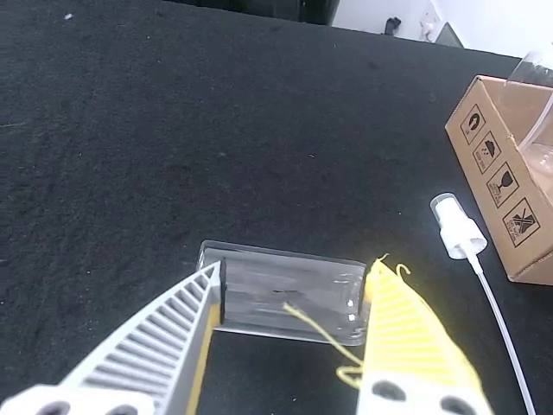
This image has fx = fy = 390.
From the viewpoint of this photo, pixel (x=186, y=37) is 363 millimeters away.
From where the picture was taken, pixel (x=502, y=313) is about 238 millimeters away.
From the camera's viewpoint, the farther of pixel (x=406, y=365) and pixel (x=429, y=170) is pixel (x=429, y=170).
